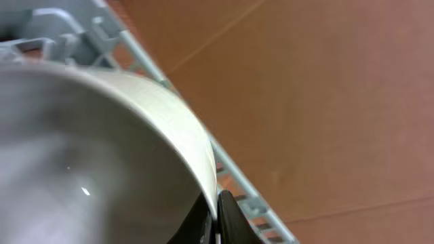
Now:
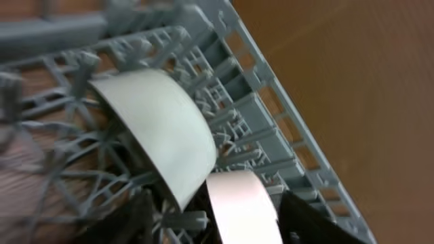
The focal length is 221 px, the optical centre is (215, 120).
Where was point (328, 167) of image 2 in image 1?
[256, 195]
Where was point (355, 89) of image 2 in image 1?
[275, 100]
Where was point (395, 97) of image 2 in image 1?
[312, 106]
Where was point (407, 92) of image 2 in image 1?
[322, 101]
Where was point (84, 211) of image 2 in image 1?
out of view
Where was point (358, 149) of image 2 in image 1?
[285, 161]
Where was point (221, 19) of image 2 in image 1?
[100, 28]
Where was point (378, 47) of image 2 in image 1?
[291, 56]
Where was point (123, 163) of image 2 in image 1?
out of view
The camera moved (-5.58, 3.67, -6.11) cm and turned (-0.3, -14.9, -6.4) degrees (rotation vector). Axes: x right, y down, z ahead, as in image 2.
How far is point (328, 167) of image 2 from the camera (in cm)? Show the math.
In image 1: (256, 195)
Lens distortion: small
With the camera's turn undone = (256, 195) rotated by (0.3, 14.9, 6.4) degrees = (310, 208)
Shift in y = 208 - 167 = 41 px
Pixels from centre = 208 - 120 = 88 px
Depth = (focal length * move down - pixels from centre * move ahead) / shift = (221 * 3.67 - 88 * (-6.11)) / 41 = (811.07 - (-537.68)) / 41 = 1348.75 / 41 = 32.9 cm
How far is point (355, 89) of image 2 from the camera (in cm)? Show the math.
In image 1: (275, 100)
Lens distortion: small
With the camera's turn undone = (275, 100) rotated by (0.3, 14.9, 6.4) degrees = (345, 108)
Shift in y = 108 - 89 = 19 px
Pixels from centre = 108 - 120 = -12 px
Depth = (focal length * move down - pixels from centre * move ahead) / shift = (221 * 3.67 - (-12) * (-6.11)) / 19 = (811.07 - 73.32) / 19 = 737.75 / 19 = 38.8 cm
